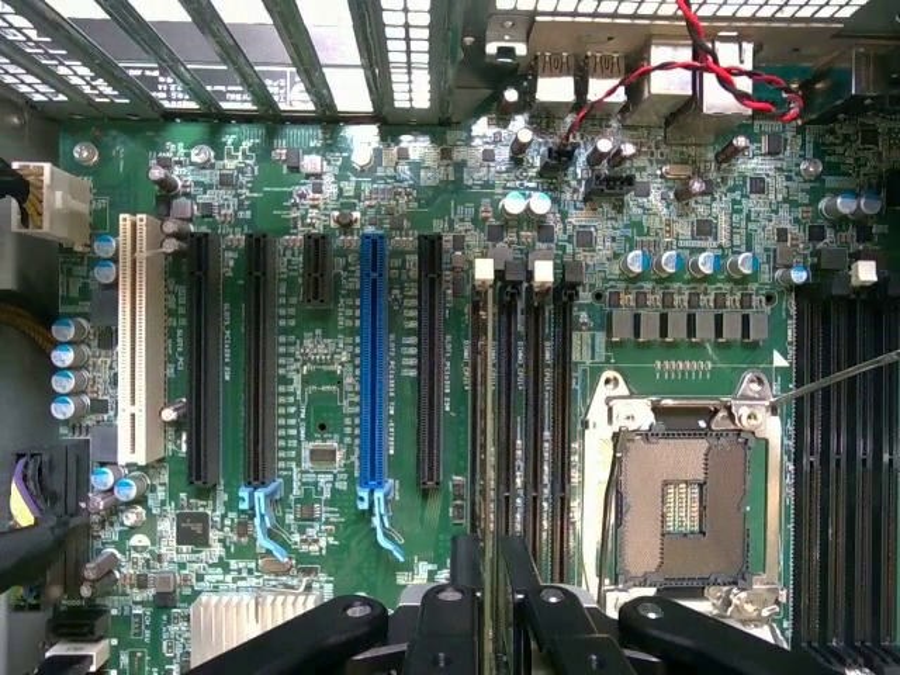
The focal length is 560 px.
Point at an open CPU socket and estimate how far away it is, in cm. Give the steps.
Pixel: (685, 506)
Endpoints: (584, 492), (781, 492)
Span in pixels = 781 − 584 = 197 px
Real span ≈ 7.7 cm
Depth = focal length × real span / span in pixels = 560 × 7.7 / 197 = 21.9 cm
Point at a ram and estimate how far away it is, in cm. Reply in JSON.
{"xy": [485, 422], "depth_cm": 20.5}
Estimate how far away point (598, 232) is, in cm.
21.0
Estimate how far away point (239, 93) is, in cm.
18.4
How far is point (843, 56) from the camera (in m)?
0.190
